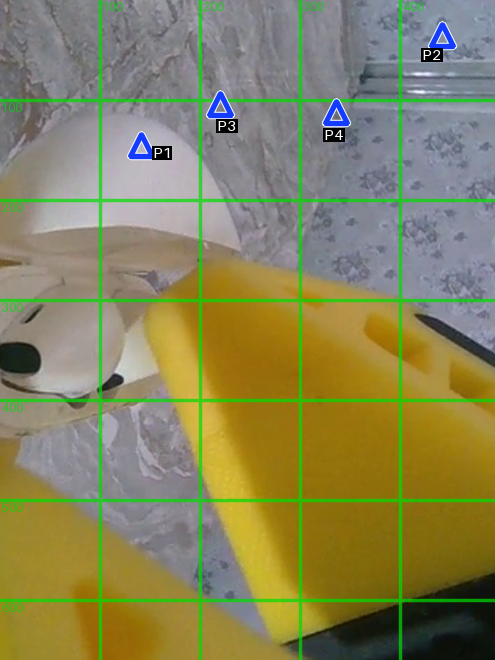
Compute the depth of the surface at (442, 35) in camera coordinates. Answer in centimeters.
70.2
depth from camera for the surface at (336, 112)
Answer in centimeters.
68.4
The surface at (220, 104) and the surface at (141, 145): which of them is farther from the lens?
surface at (220, 104)
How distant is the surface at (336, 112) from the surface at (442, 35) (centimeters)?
15.4
